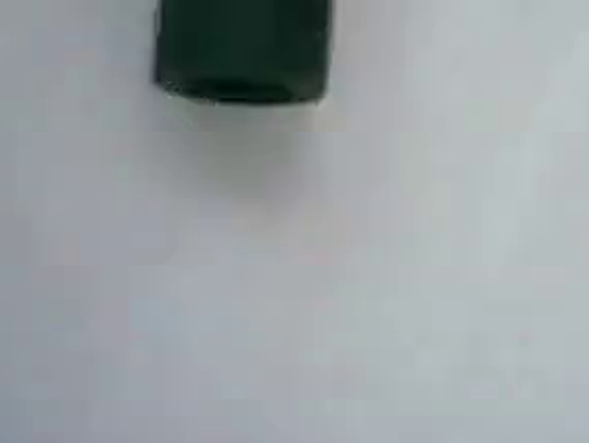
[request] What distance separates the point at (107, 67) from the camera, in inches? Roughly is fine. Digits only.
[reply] 9
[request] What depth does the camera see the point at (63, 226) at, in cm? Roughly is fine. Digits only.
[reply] 24
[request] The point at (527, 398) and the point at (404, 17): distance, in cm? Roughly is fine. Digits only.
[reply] 10
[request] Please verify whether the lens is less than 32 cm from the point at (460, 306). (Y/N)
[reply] Y.
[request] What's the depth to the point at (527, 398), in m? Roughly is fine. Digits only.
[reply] 0.23
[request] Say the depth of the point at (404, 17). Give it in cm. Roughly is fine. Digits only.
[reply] 22
